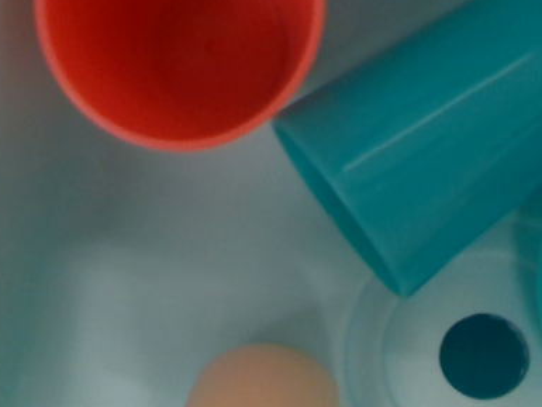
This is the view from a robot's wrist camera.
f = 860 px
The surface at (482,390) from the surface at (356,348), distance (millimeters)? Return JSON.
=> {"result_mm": 28}
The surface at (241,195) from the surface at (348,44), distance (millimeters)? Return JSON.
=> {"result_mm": 38}
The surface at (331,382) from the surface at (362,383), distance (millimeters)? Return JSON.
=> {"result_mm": 9}
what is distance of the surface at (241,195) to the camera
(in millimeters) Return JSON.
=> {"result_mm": 179}
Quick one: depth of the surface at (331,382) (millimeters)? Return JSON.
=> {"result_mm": 178}
